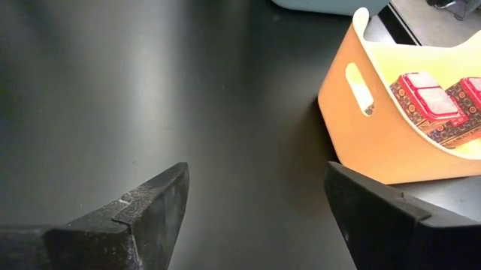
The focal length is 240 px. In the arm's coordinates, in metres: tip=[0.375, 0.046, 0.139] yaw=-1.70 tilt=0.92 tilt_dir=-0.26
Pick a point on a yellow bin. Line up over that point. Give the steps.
Yellow bin: pixel (376, 142)
Spot straight below the gripper: (224, 231)
Offset right in the image ≈ 0.132 m
Offset up in the image ≈ 0.070 m
Image right, in the arm's axes = (cos(yaw), sin(yaw)) = (cos(-1.70), sin(-1.70)) = (-0.129, -0.992)
Image up, in the arm's axes = (-sin(yaw), cos(yaw)) = (0.992, -0.129)
Move = offset right * image right + offset up * image up = 0.132 * (-0.129, -0.992) + 0.070 * (0.992, -0.129) = (0.052, -0.140) m
New position = tip + move = (0.375, 0.046) + (0.052, -0.140) = (0.427, -0.094) m
Length of the move = sqrt(0.052^2 + (-0.140)^2) = 0.149 m
Lined up before moving (within 0.02 m)? 0.149 >= 0.02, so no
